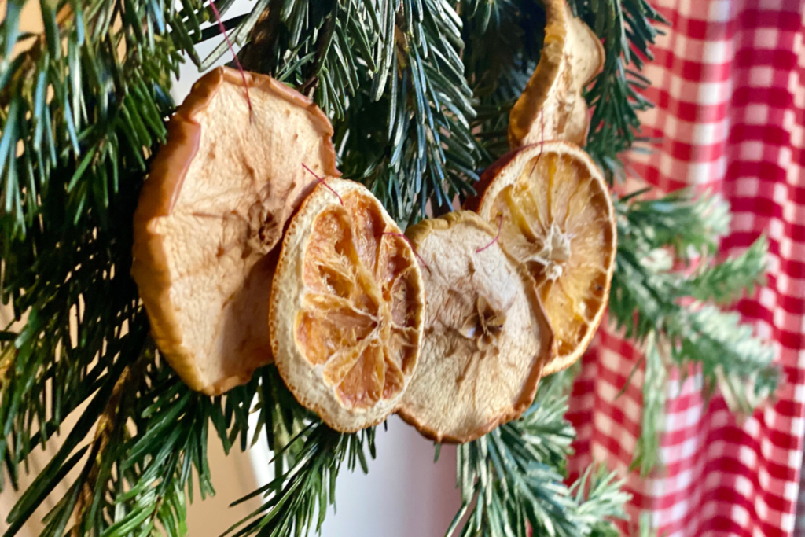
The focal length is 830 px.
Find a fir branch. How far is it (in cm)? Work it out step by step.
Position in the image: (674, 308)
Endpoints: (665, 197), (708, 395)
Apparent size = sqrt((708 - 665)^2 + (395 - 197)^2) = 203 px
True size: about 6.0 cm
Depth = focal length * true size / apparent size = 830 * 6.0 / 203 = 24.5 cm
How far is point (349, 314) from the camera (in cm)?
17.4
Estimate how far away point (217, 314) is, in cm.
15.7
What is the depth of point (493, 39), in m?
0.227
